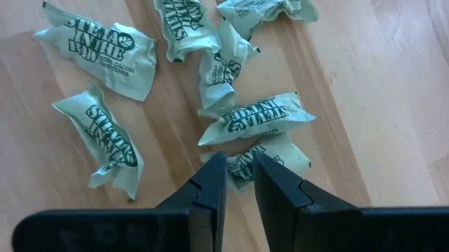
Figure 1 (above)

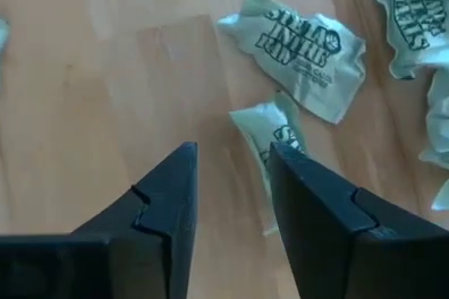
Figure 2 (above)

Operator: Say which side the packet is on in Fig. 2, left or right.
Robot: right
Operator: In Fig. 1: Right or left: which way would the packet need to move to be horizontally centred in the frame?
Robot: right
